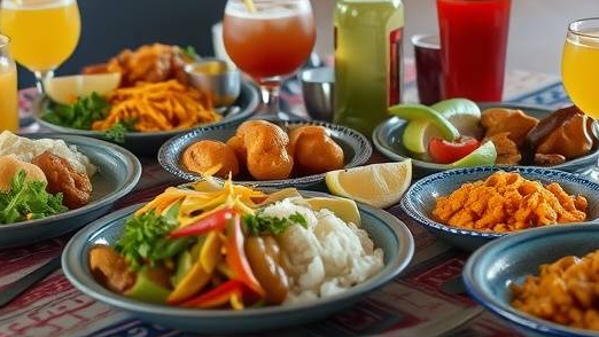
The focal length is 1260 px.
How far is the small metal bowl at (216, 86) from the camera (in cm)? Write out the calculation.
Edge pixels: (185, 74), (240, 74)
Physical span: about 8.1 cm
Span in the image = 240 - 185 = 55 px
Distance = focal length * physical span / span in the image = 1260 * 8.1 / 55 = 185.6 cm
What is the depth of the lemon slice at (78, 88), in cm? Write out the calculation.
Edge pixels: (44, 92), (119, 84)
Physical span: about 10.7 cm
Span in the image = sqrt((119 - 44)^2 + (92 - 84)^2) = 75 px
Distance = focal length * physical span / span in the image = 1260 * 10.7 / 75 = 179.8 cm
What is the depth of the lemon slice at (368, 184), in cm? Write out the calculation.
Edge pixels: (326, 185), (412, 175)
Physical span: about 9.6 cm
Span in the image = sqrt((412 - 326)^2 + (185 - 175)^2) = 87 px
Distance = focal length * physical span / span in the image = 1260 * 9.6 / 87 = 139.0 cm
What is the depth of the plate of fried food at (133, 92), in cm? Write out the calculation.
Edge pixels: (35, 116), (259, 95)
Physical span: about 31.7 cm
Span in the image = sqrt((259 - 35)^2 + (116 - 95)^2) = 225 px
Distance = focal length * physical span / span in the image = 1260 * 31.7 / 225 = 177.5 cm
